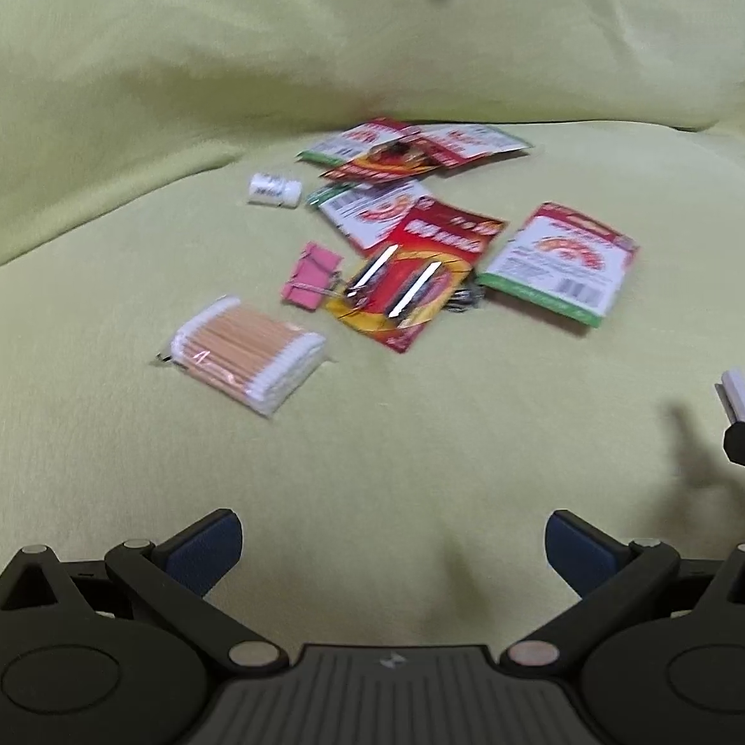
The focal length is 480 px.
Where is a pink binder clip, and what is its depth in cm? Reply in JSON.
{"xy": [311, 279], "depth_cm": 29.7}
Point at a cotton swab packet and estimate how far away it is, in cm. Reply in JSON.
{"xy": [254, 357], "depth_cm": 24.5}
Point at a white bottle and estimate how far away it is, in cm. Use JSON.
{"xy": [272, 190], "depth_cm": 37.8}
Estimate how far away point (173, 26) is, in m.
0.287
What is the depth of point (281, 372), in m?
0.241
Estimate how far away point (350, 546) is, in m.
0.201
